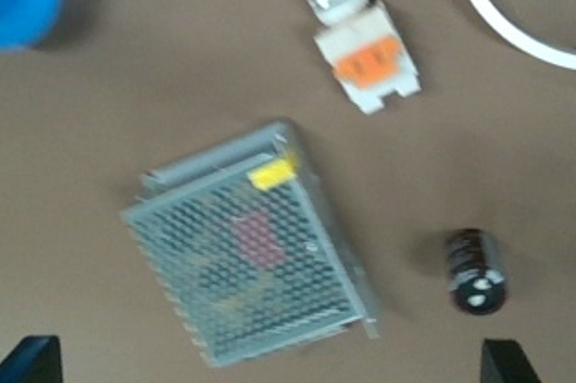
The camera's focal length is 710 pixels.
Is the capacitor under 0.05 metres across?
(A) No (B) Yes
=> (B)
Keeping the camera still, which direction would the capacitor have to move to be centred left-to-right in the image? Choose left or right.
(A) left (B) right
=> (A)
